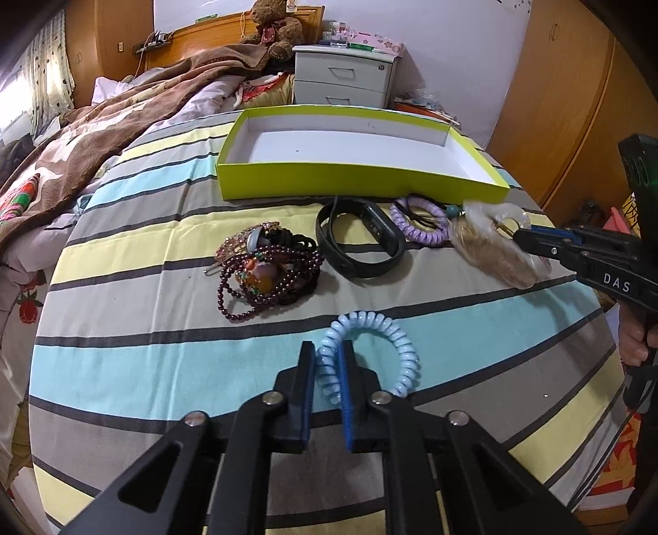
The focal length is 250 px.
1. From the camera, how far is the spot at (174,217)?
roughly 17.5 centimetres
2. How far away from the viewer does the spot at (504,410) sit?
roughly 11.2 centimetres
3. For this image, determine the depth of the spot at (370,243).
roughly 17.6 centimetres
